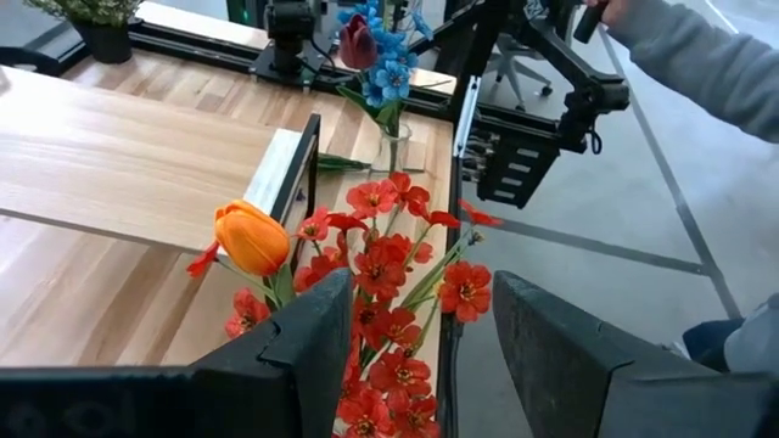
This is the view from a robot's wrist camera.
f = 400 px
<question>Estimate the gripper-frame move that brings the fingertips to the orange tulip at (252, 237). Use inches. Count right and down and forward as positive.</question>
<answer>(-3.3, 0.9, 3.7)</answer>
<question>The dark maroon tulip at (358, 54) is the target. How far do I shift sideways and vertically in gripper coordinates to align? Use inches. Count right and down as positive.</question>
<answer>(-1.7, -3.1)</answer>
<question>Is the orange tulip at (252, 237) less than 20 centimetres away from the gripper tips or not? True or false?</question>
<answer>true</answer>
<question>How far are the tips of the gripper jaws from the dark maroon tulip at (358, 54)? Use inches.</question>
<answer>13.1</answer>
